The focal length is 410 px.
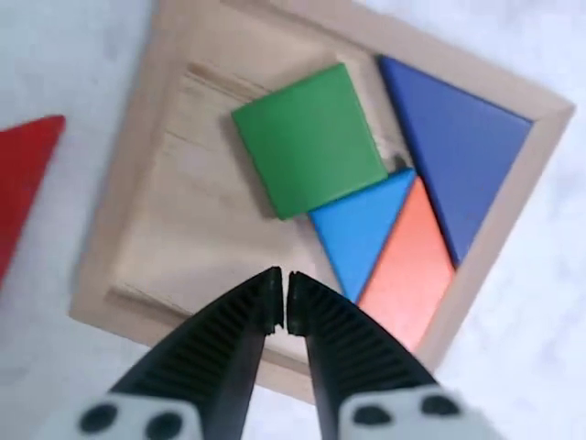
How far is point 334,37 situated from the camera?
0.381 ft

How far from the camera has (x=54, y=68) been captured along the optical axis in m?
0.124

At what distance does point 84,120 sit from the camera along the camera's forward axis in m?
0.127

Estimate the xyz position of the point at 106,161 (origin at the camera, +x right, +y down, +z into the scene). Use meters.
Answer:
(-0.061, -0.018, 0.130)

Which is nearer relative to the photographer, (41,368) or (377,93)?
(377,93)

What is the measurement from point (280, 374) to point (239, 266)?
0.041m

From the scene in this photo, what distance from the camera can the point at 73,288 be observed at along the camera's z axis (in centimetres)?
13.6

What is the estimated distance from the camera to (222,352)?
0.299ft

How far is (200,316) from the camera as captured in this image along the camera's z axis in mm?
101

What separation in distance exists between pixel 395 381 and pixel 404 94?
0.249ft

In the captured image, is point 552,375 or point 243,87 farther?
point 552,375

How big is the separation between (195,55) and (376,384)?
0.100 meters

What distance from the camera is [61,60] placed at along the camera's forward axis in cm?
12.3

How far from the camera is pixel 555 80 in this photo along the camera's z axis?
4.84 inches

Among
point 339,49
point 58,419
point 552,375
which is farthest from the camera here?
point 552,375

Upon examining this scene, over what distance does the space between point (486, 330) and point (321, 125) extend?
0.291 feet

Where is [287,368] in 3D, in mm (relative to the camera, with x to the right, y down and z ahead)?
(-5, 51, 141)

